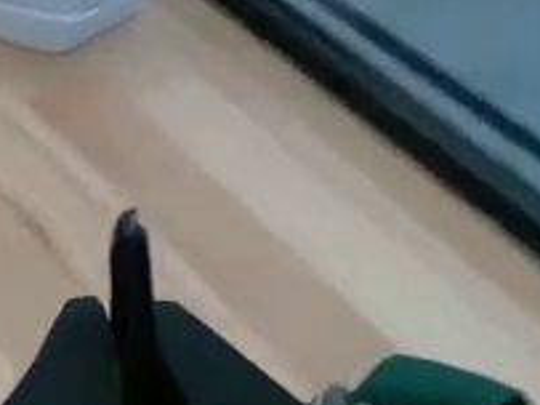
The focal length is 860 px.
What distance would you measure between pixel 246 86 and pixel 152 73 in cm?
5.1

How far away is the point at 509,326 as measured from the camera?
1.376 feet

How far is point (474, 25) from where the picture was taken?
2190mm

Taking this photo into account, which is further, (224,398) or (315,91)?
(315,91)

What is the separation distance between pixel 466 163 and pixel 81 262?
0.667 feet

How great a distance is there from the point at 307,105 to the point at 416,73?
1.563 metres

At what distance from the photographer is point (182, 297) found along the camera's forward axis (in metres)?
0.374

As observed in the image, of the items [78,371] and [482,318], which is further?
[482,318]

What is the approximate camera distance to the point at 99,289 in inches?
14.31

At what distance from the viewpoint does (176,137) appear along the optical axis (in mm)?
436

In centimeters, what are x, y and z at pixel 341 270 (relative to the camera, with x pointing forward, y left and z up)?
(41.1, -3.0, -3.1)

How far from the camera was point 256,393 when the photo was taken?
81 mm

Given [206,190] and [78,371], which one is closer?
[78,371]

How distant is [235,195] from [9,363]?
5.64 inches

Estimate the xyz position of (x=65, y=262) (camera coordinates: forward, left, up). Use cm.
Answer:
(36.6, 8.8, -2.6)

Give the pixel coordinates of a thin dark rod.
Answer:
[131, 254]

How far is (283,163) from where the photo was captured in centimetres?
44.6

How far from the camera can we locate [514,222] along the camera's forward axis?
45.6 cm
